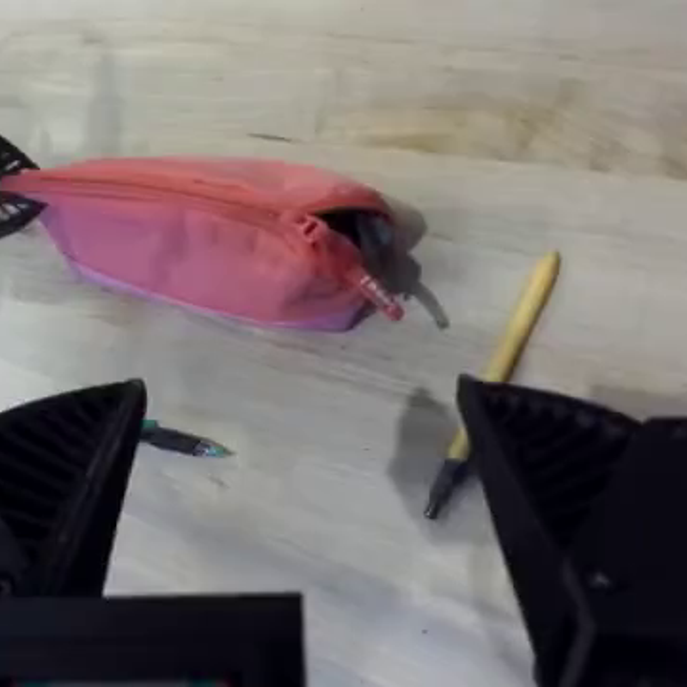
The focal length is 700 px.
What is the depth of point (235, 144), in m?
0.437
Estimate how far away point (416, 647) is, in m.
0.359
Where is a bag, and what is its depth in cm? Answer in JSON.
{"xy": [249, 239], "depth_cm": 33.5}
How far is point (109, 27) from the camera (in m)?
0.494
